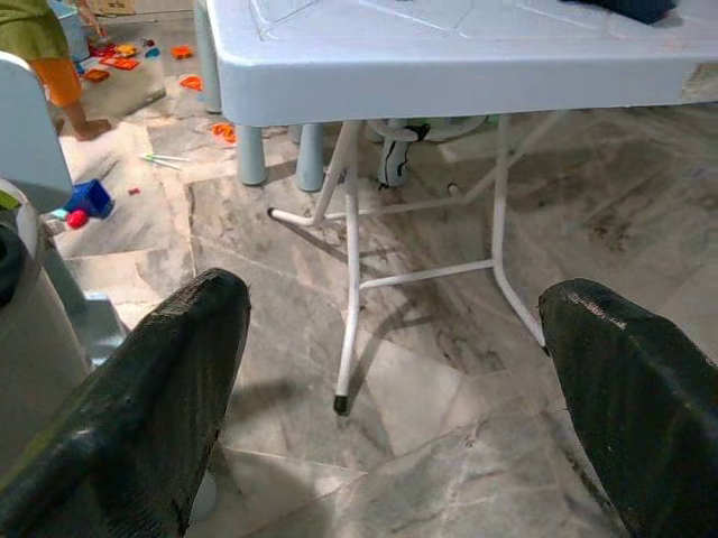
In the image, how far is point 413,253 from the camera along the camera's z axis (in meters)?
1.189

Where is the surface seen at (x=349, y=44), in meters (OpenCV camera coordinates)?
(-0.006, -0.147, 0.302)

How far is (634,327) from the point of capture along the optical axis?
0.238 feet

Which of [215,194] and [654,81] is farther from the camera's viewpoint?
[215,194]

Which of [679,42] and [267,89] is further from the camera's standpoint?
[679,42]

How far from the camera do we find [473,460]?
34.02 inches

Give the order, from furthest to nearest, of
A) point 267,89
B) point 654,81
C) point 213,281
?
point 654,81, point 267,89, point 213,281

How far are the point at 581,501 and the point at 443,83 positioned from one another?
0.840 m

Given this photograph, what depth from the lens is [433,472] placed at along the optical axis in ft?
2.775

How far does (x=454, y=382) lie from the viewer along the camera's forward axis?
960 millimetres

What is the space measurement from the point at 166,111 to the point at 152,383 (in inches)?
65.76

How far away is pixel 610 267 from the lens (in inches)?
48.85

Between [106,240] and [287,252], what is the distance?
0.448 metres

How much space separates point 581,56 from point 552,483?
786 mm

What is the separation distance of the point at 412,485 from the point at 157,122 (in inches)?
51.55

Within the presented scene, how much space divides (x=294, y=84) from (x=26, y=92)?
1.317ft

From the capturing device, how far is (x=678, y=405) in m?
0.061

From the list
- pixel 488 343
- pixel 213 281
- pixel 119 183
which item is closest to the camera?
pixel 213 281

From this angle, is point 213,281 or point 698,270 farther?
point 698,270

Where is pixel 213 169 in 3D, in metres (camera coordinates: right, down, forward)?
(-0.427, -0.282, 1.343)

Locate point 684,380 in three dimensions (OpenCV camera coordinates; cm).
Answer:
(4.4, 1.6, 6.2)

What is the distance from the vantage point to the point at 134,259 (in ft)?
3.595

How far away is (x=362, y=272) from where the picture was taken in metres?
1.132
